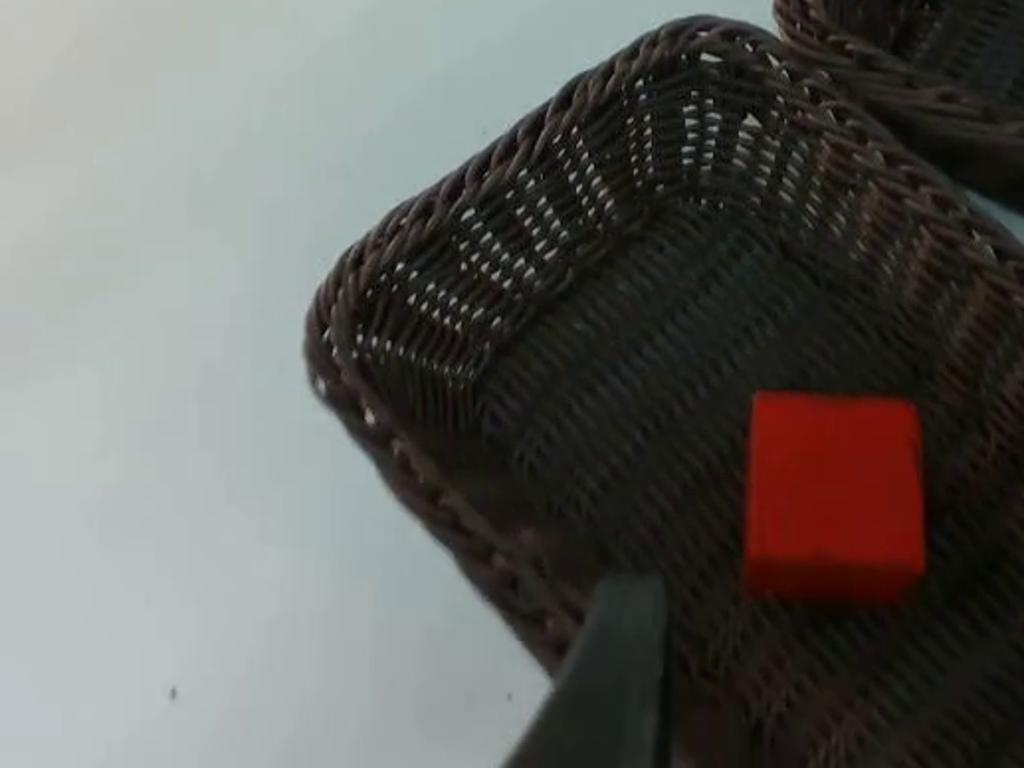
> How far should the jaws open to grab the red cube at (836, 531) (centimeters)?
Approx. 4.9 centimeters
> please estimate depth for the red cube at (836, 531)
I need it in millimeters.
Approx. 338 millimeters
